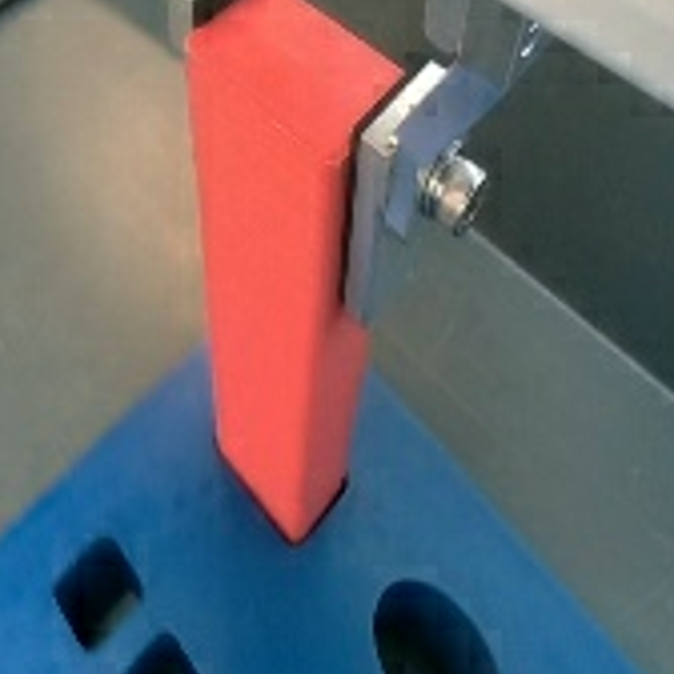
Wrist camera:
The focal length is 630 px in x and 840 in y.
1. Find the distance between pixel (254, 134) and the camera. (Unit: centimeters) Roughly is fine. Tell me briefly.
The distance from the camera to pixel (254, 134) is 12 cm.
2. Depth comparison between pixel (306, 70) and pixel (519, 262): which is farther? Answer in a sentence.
When pixel (306, 70) and pixel (519, 262) are compared by camera distance, the farther is pixel (519, 262).
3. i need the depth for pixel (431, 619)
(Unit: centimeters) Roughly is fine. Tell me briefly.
The distance from the camera to pixel (431, 619) is 21 cm.
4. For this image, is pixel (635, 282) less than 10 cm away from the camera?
No
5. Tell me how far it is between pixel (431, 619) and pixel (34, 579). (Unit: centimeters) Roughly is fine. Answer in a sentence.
The direct distance between pixel (431, 619) and pixel (34, 579) works out to 13 cm.
